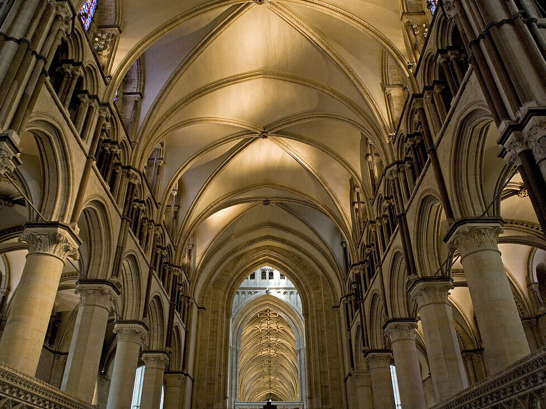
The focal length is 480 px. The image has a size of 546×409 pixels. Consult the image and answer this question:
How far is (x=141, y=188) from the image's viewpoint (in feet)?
57.0

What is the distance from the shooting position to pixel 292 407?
31515 millimetres

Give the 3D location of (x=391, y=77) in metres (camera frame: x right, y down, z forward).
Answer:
(4.27, -4.57, 17.28)

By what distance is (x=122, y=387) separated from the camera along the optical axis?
1512 cm

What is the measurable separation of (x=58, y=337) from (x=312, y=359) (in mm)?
13907

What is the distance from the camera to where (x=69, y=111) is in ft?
41.5

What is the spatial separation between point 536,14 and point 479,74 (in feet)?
5.30

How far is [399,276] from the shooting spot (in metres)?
16.9

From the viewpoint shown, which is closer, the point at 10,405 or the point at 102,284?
the point at 10,405

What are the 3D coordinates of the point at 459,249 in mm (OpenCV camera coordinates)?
(4080, 992, 10484)

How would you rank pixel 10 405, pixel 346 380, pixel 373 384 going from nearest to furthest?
1. pixel 10 405
2. pixel 373 384
3. pixel 346 380

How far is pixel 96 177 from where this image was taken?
13.4 meters

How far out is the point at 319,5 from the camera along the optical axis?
16040 mm

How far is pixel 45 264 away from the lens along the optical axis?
10.4m

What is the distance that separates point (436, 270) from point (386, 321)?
4.19 m

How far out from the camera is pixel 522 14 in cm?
875

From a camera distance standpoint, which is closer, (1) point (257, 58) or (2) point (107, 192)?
(2) point (107, 192)

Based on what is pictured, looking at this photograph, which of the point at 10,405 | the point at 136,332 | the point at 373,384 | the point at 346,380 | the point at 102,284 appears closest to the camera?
the point at 10,405

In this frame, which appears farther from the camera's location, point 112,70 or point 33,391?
point 112,70

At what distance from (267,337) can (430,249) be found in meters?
38.4

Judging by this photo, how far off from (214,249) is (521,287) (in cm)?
1685

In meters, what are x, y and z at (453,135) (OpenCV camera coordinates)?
(4.21, -1.61, 11.15)

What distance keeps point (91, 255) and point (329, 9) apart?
10840 millimetres
